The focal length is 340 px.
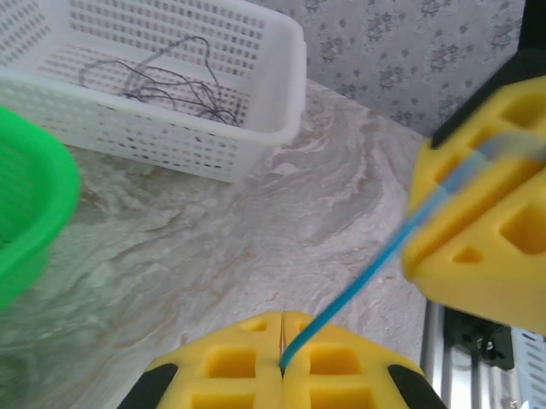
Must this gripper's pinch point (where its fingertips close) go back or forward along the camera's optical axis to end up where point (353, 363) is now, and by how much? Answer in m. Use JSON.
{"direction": "back", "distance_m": 0.025}

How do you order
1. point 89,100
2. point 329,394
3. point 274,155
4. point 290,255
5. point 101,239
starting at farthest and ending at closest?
point 274,155 > point 290,255 > point 101,239 > point 89,100 > point 329,394

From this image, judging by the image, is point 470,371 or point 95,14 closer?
point 470,371

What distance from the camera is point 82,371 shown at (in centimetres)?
23.3

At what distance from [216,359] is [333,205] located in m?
0.340

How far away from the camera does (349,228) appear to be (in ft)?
1.262

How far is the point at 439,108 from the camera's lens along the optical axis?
1.926 feet

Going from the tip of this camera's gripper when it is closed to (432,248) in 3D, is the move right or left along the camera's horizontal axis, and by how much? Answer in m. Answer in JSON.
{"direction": "right", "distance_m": 0.040}

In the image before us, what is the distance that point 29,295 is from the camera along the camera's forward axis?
253 mm

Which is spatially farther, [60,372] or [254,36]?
[254,36]

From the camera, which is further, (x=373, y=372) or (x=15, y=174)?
(x=15, y=174)

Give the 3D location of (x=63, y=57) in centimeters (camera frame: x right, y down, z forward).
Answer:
(-27.1, -18.7, 42.0)

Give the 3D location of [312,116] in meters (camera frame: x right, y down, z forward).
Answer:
(0.053, -0.133, 0.501)

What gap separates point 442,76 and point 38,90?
561 mm

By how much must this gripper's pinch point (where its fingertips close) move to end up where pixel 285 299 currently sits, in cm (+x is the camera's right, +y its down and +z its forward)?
(0.6, 5.2, 21.7)

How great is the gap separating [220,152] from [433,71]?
1.415 feet

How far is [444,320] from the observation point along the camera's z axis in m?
0.341

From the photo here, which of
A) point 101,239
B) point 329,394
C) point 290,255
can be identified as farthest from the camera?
point 290,255

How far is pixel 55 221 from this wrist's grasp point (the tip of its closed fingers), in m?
0.168

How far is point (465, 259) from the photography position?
83 millimetres

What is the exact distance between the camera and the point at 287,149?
43.9 centimetres

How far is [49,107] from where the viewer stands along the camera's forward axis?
0.276m

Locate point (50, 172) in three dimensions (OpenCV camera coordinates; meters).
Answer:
(-0.148, -0.021, 0.216)

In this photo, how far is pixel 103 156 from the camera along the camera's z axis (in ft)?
1.152

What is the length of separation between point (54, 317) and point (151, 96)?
278 millimetres

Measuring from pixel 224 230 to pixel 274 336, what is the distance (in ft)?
0.878

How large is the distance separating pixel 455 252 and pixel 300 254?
265mm
